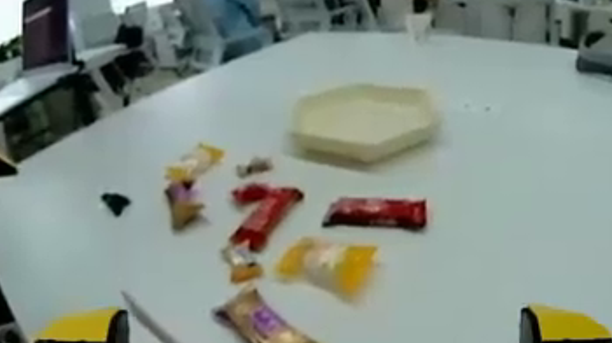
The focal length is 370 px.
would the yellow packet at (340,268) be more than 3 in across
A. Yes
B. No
B.
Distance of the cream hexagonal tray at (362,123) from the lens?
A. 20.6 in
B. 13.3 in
A.
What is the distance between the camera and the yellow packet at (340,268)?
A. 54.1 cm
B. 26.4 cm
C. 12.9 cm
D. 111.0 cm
B.
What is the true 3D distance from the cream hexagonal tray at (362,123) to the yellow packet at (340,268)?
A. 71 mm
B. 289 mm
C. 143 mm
B.
